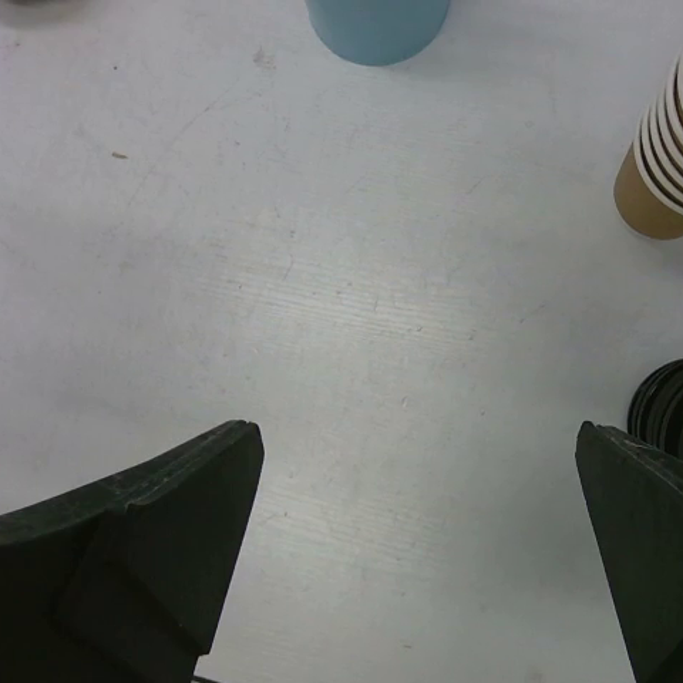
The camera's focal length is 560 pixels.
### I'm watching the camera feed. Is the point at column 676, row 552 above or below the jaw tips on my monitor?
Below

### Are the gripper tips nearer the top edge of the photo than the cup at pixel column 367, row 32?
No

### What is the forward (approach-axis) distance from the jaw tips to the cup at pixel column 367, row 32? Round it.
0.32 metres

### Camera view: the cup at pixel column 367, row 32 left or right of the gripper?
Left

